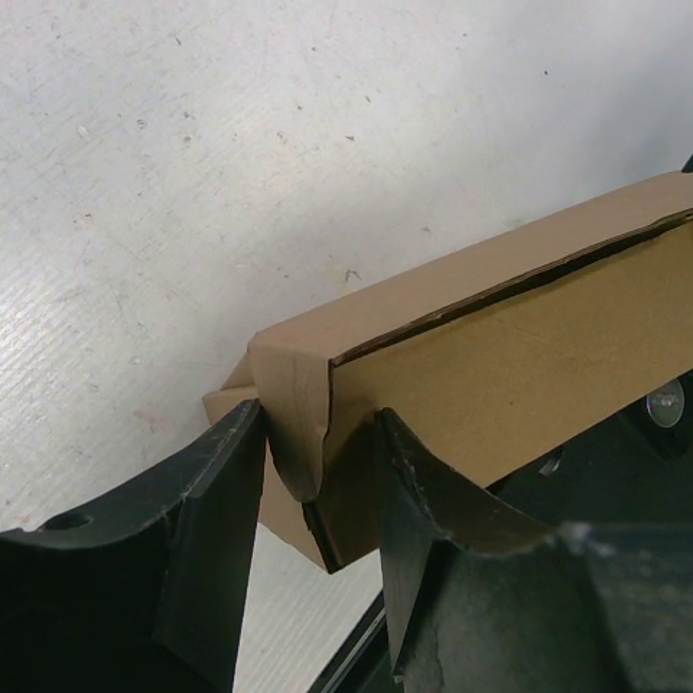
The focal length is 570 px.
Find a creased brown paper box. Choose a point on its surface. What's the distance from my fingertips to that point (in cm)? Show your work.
Where the fingertips would meet: at (317, 418), depth ~ 14.9 cm
Creased brown paper box: at (517, 340), depth ~ 16.3 cm
Forward = object depth - fingertip depth = 16.3 - 14.9 = 1.4 cm
Right of the fingertips ~ 5.7 cm
Down from the fingertips ~ -2.1 cm
Distance = sqrt(forward**2 + right**2 + down**2) = sqrt(1.4**2 + 5.7**2 + (-2.1)**2) = 6.2 cm
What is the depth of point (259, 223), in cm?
23.3
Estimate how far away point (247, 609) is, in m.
0.23
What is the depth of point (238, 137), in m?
0.23
